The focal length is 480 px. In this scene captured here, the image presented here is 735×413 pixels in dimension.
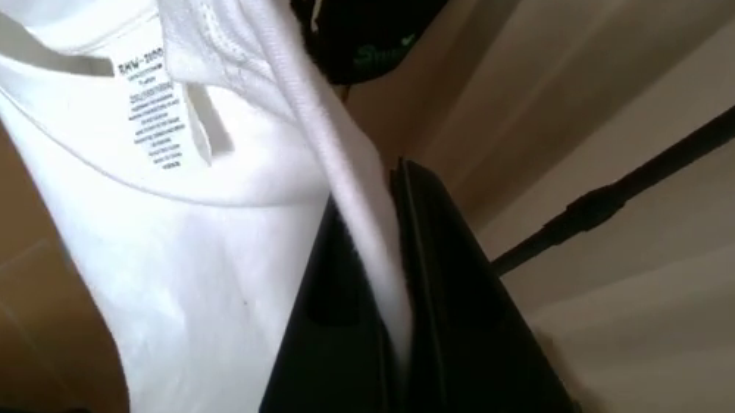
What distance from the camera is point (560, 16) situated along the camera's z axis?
63.9 centimetres

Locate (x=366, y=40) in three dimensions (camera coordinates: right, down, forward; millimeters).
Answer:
(-3, -296, 832)

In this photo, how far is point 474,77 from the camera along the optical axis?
2.643 ft

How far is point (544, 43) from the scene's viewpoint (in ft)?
2.23

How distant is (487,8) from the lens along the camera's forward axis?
0.69m

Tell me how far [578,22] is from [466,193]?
46.3 cm

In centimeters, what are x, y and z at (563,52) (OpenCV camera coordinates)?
(27.5, -21.8, 66.9)

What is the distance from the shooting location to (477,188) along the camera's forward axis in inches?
39.30

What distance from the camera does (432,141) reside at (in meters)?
0.99

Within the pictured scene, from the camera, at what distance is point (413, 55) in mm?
857

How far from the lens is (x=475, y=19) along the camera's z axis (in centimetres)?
72.0

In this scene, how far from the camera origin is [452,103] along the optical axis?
877 millimetres

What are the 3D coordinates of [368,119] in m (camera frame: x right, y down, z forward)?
(-0.001, -0.201, 1.089)
